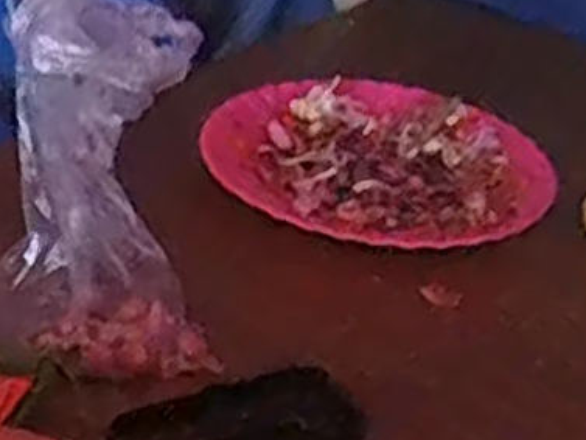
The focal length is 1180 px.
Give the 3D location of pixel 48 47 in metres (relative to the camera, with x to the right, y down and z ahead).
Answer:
(-0.096, -0.068, 0.456)

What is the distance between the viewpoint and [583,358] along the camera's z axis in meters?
0.741

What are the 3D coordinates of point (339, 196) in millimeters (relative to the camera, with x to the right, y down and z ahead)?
(29, -15, 742)

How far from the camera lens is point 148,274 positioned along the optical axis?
56.2cm

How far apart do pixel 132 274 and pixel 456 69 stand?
70.6cm

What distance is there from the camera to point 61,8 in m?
0.456

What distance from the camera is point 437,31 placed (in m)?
1.172

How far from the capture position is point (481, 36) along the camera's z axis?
114.7 centimetres

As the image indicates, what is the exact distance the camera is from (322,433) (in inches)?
21.54

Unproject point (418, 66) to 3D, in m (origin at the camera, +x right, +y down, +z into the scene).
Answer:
(0.128, -0.157, 1.214)

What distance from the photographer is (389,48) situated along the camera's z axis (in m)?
1.190

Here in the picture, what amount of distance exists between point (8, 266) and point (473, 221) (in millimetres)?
289

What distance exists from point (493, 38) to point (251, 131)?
1.471 feet

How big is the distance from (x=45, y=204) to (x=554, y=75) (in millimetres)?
734

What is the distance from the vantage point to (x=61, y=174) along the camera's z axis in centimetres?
52.3

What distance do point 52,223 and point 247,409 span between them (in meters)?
0.126

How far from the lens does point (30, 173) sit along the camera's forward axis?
20.88 inches

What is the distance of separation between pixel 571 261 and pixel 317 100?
0.214 m
